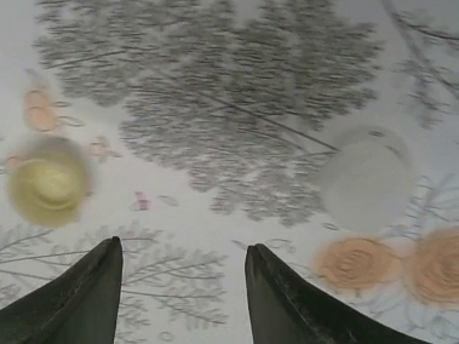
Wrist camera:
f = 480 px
Suppose the white cap located at (367, 177) is to be moved into the yellow cap located at (50, 182)'s column of the photo. Is the needed shift toward the left? Format: JSON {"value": "yes"}
With 12 o'clock as straight ahead, which is closer to the direction of the white cap located at (367, 177) for a viewer in front of the camera looking back at it: 9 o'clock or 3 o'clock? Format: JSON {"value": "9 o'clock"}
If the yellow cap located at (50, 182) were pushed to the right in the image, would it end up nearer the photo's centre? Format: JSON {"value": "yes"}
